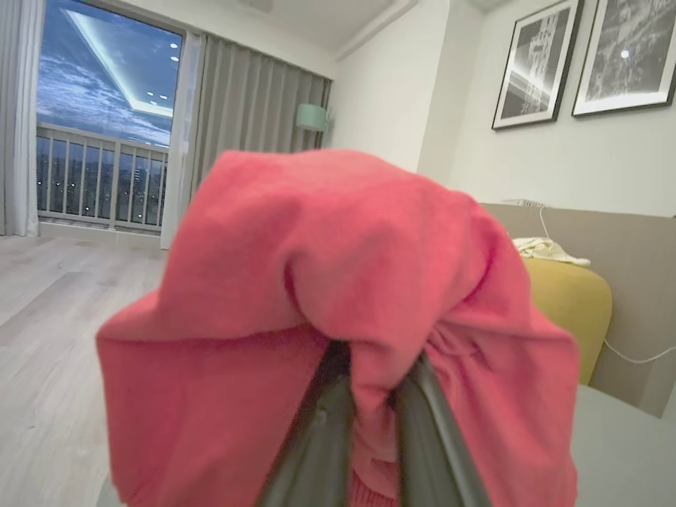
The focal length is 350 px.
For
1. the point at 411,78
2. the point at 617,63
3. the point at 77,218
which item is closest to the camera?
the point at 617,63

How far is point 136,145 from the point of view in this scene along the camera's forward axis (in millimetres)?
3505

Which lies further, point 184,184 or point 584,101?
point 184,184

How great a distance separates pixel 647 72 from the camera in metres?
1.35

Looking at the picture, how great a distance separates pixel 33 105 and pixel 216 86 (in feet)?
4.73

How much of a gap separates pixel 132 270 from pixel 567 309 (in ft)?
9.03

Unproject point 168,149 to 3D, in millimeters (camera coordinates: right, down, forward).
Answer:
(-1633, -1007, 3555)

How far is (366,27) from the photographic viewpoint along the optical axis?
10.036 ft

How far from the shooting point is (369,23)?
9.919ft

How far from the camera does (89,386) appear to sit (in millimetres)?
1180

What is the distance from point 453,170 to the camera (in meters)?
2.34

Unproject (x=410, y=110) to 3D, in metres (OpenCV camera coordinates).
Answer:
(0.507, -1.002, 2.415)

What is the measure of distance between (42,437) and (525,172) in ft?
7.14

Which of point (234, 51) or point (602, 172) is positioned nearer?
point (602, 172)

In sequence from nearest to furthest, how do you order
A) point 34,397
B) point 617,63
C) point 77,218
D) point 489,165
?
1. point 34,397
2. point 617,63
3. point 489,165
4. point 77,218

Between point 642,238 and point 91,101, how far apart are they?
412.4 cm

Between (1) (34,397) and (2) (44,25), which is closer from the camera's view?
(1) (34,397)

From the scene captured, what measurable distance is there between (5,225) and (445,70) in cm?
359.8

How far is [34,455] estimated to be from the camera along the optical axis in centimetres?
86.4

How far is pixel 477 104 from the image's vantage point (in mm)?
2210

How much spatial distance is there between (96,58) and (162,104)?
24.10 inches

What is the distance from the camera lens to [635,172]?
1345mm

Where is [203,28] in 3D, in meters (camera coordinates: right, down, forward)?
(-1.212, -2.033, 3.247)
